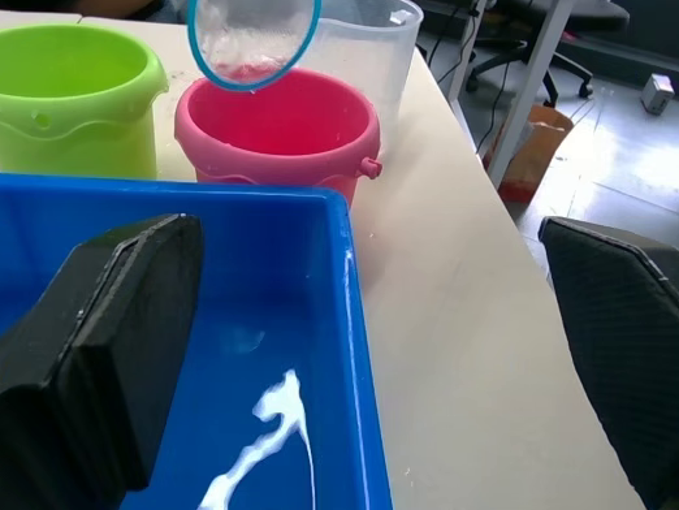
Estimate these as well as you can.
Of the surface at (86, 148) and the surface at (412, 273), which one is farther from the camera? Answer: surface at (412, 273)
From the camera, how far is the surface at (617, 409)? (in meters) Just the number. Answer: 0.074
Less than 0.7 metres from the camera: is that where the surface at (370, 121) is? Yes or no? Answer: yes
0.1 metres — is the surface at (316, 435) closer than that to the camera? Yes or no? Answer: no
What's the distance from my viewpoint to the surface at (394, 111)? (in meters) Just the number. Answer: 0.417
